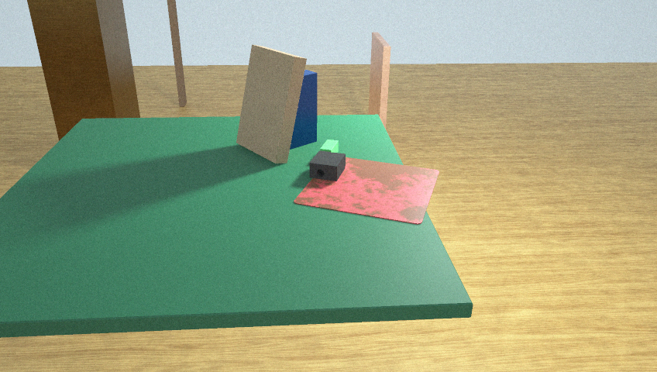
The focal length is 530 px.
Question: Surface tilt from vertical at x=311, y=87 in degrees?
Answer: 0

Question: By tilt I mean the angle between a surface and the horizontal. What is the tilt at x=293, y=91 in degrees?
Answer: 90

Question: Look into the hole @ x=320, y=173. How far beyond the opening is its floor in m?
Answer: 0.020

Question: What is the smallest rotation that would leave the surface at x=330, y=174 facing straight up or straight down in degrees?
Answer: 90

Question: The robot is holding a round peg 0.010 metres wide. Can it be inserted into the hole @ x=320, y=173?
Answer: yes

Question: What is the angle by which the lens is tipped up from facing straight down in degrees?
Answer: 64

